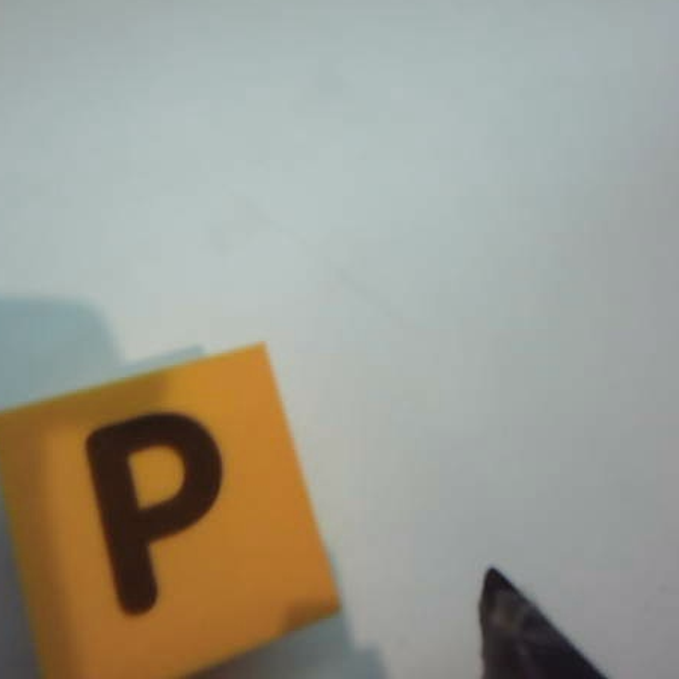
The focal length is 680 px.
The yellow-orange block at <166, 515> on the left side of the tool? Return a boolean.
True
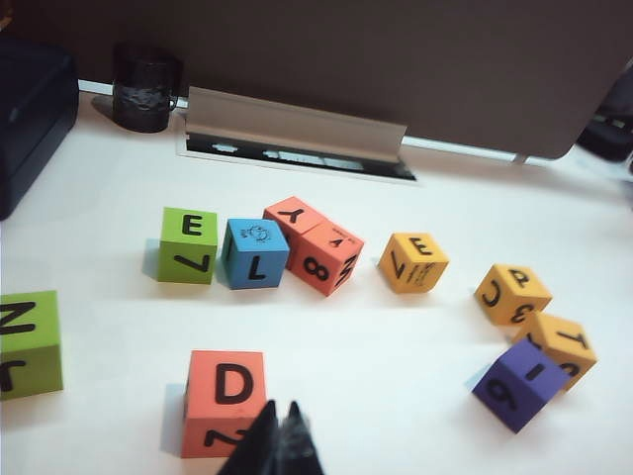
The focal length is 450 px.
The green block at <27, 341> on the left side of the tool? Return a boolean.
True
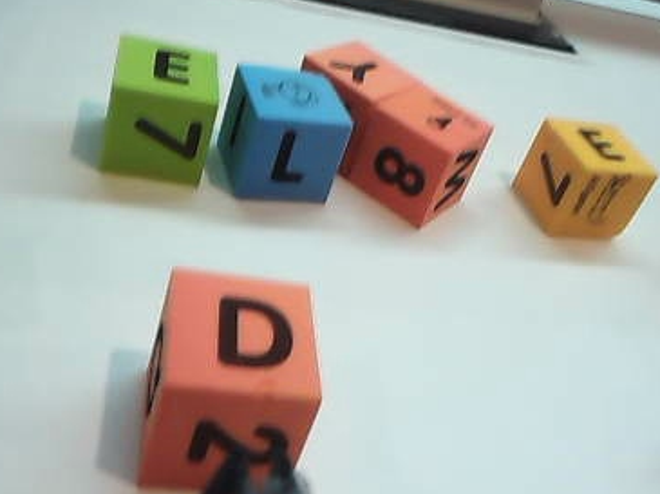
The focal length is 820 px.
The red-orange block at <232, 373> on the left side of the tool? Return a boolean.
True
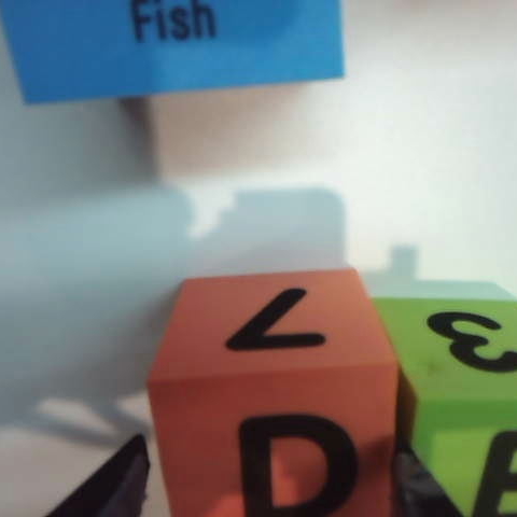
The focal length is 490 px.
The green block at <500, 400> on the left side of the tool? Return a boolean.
False
